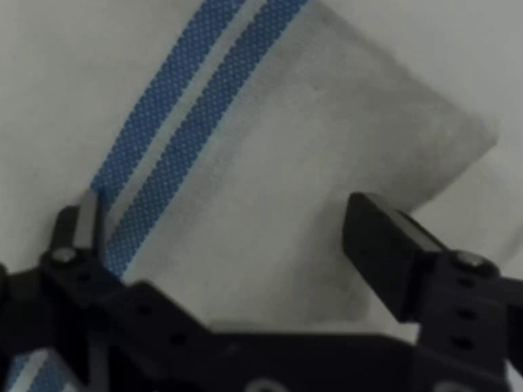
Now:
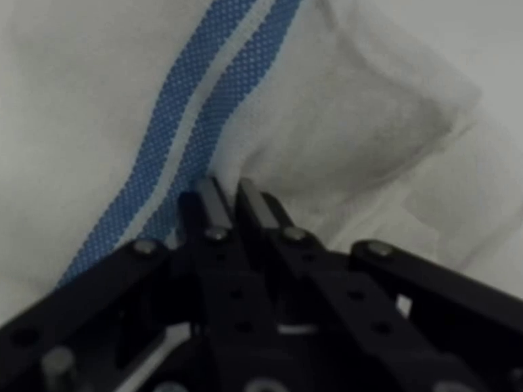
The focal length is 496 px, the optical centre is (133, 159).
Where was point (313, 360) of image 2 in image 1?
on the gripper
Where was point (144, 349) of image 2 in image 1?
on the gripper
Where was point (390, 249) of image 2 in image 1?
on the gripper
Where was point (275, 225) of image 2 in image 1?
on the gripper
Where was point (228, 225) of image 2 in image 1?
on the gripper
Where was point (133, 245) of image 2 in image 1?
on the gripper
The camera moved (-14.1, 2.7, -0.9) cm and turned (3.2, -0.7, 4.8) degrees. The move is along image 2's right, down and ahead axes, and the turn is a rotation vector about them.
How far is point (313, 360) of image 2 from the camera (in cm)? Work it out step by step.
In image 1: it moves with the camera, so can't triangulate
Depth by eye ≈ 8.9 cm
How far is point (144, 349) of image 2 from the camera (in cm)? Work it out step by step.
In image 1: it moves with the camera, so can't triangulate
Depth by eye ≈ 11.9 cm
